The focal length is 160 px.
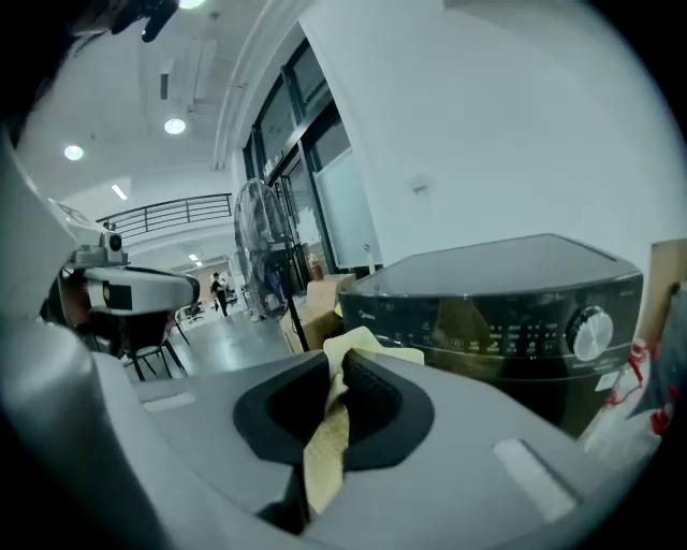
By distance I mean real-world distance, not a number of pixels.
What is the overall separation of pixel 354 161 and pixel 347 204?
0.443 m

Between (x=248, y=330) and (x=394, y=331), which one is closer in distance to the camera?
(x=394, y=331)

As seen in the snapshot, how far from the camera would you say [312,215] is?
210.1 centimetres

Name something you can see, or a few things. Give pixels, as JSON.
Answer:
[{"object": "yellow cloth", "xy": [326, 442]}]

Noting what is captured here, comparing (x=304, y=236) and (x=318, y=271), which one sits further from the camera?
(x=304, y=236)

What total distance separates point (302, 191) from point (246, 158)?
10.059 ft

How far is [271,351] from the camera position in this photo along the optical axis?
177.3 cm

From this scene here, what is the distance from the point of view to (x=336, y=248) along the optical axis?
1964 millimetres

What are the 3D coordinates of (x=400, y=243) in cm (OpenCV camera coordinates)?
(39.3, -17.7, 99.9)

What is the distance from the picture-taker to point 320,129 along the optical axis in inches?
63.96

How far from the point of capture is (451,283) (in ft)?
0.771

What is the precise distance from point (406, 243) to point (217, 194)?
18.076ft

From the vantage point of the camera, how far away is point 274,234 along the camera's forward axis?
0.822 metres

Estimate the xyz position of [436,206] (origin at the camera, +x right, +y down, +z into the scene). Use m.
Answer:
(0.527, -0.350, 0.778)

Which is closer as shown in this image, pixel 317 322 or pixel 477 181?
pixel 477 181

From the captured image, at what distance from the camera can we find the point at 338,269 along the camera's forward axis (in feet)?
6.651

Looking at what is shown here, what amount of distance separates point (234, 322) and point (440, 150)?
446.5 cm

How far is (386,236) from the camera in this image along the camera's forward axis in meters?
1.045
